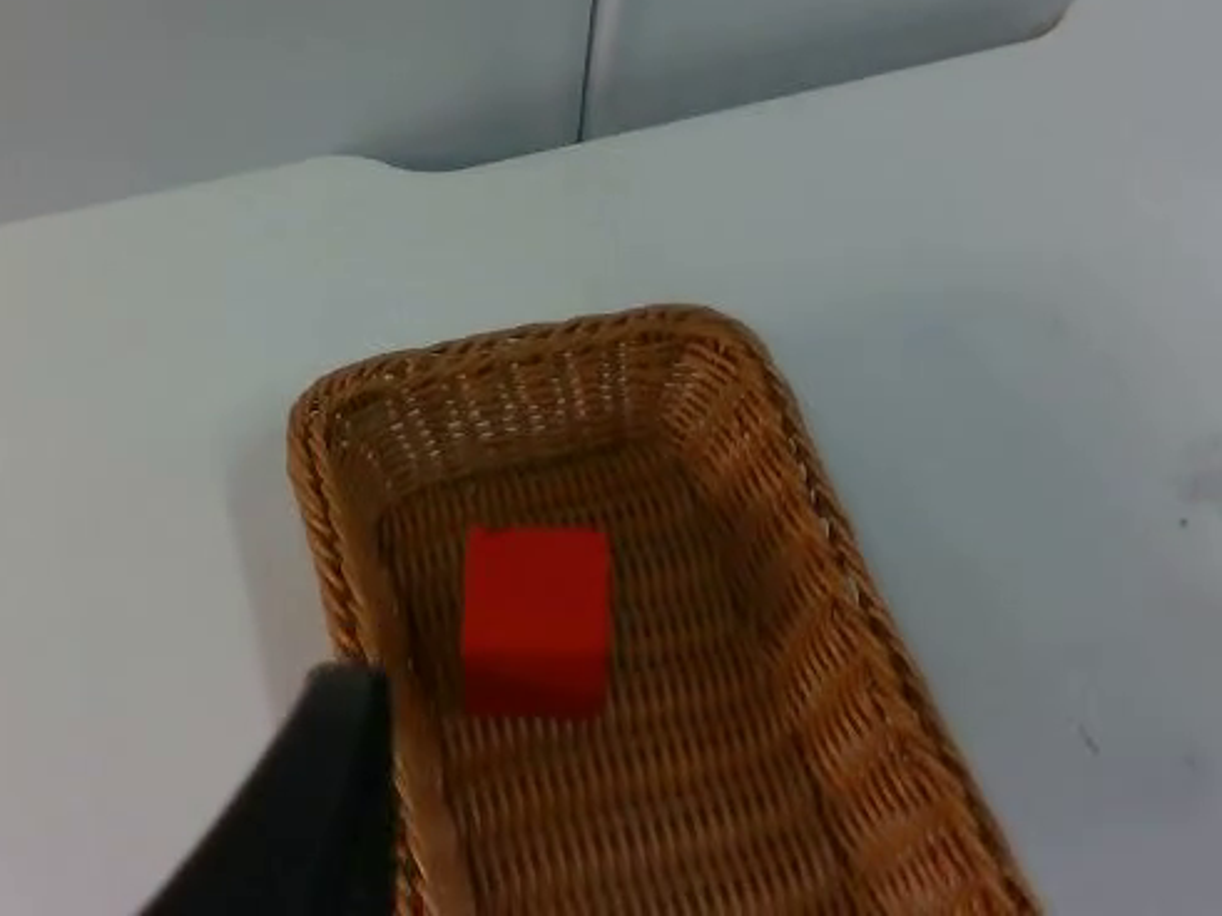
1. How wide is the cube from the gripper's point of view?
about 5.0 cm
